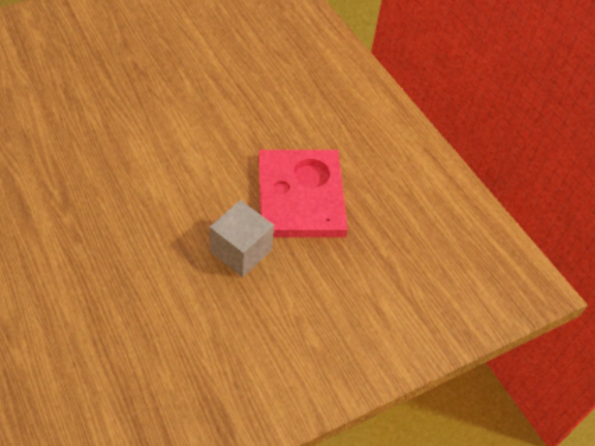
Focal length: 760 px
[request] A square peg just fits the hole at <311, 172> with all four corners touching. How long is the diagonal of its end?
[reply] 4.7 cm
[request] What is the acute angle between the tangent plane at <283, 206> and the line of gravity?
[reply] 90 degrees
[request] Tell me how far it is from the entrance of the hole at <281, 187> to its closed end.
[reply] 0.7 cm
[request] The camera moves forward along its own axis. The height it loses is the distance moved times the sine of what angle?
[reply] 55 degrees
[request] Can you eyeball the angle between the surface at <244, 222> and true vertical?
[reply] 90 degrees
